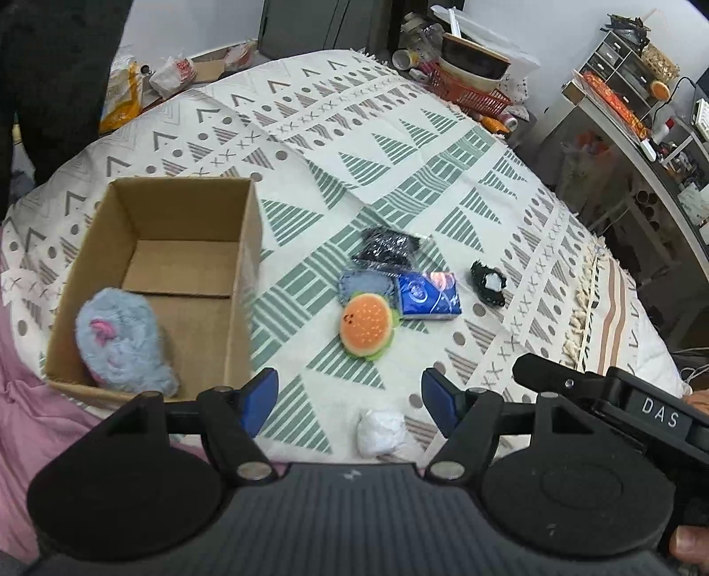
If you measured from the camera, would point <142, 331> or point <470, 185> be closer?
Of point <142, 331> and point <470, 185>, nearest the camera position is point <142, 331>.
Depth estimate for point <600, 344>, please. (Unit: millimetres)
The estimated depth of point <600, 344> from the camera is 426 mm.
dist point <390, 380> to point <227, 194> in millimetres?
From point <390, 380> to point <227, 194> it is 237 mm.
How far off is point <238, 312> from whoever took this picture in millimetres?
The depth at point <238, 312> is 228 mm.
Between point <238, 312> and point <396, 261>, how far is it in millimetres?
The Euclidean distance from point <396, 261> to point <238, 312> measures 178 mm.
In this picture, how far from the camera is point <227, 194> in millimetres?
The depth at point <227, 194> is 280 mm.
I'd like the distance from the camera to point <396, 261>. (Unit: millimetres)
The depth of point <396, 261> is 341 mm.
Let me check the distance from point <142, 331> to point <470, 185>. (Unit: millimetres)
Measured in 3D, the distance from point <142, 331> to point <470, 185> is 486 mm.
